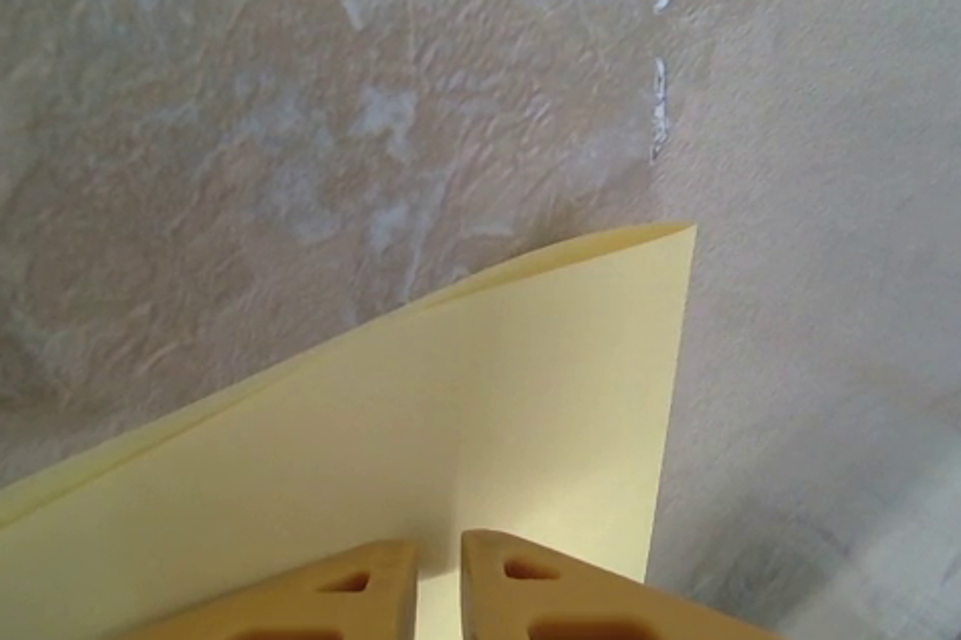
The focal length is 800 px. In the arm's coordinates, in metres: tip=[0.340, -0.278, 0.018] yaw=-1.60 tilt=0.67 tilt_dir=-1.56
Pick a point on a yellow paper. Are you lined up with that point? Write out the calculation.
Yellow paper: pixel (504, 403)
Going straight down, the gripper lands at: (422, 560)
Error right in the picture ≈ 0.011 m
Error up in the picture ≈ 0.018 m
Picture right, in the arm's axes = (cos(yaw), sin(yaw)) = (cos(-1.60), sin(-1.60)) = (-0.029, -1.000)
Picture up, in the arm's axes = (-sin(yaw), cos(yaw)) = (1.000, -0.029)
Move = error right × picture right + error up × picture up = 0.011 × (-0.029, -1.000) + 0.018 × (1.000, -0.029) = (0.018, -0.012) m
Goal = tip + move = (0.340, -0.278) + (0.018, -0.012) = (0.358, -0.290) m
Distance to move = √(0.018² + (-0.012)²) = 0.022 m
Lined up (within 0.02 m)? 0.022 ≥ 0.02, so no
